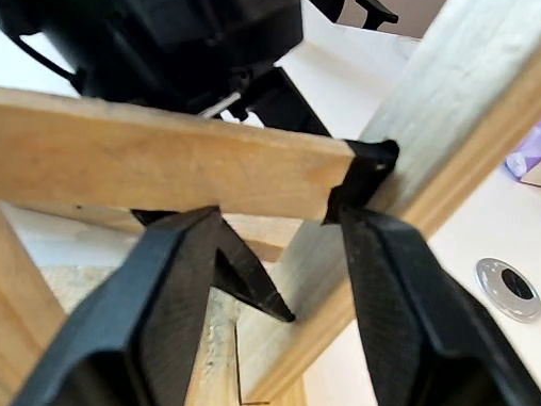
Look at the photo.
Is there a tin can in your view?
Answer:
No, there is no tin can in view.
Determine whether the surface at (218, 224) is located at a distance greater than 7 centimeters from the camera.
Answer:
Yes
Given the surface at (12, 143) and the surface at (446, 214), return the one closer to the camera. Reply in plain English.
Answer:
Comparing how far the surface at (12, 143) and the surface at (446, 214) are from the camera, the nearer is the surface at (12, 143).
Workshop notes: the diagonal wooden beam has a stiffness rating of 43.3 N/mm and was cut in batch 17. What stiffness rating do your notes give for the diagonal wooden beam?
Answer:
The notes give the diagonal wooden beam a stiffness rating of 43.3 N/mm.
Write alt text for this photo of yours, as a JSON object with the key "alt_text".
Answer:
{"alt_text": "Black gripper fingers near wooden bars with black fittings above a white surface"}
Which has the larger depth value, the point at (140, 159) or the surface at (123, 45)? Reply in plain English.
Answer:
Of the pair the point at (140, 159) and the surface at (123, 45), the one farther out is the surface at (123, 45).
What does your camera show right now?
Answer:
Two black gripper fingers are in front of a structure of light wooden bars with black fittings, over a white surface.
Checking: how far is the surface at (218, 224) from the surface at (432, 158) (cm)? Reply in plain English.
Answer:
The surface at (432, 158) lies at a distance from the surface at (218, 224) of about 6.3 centimeters.
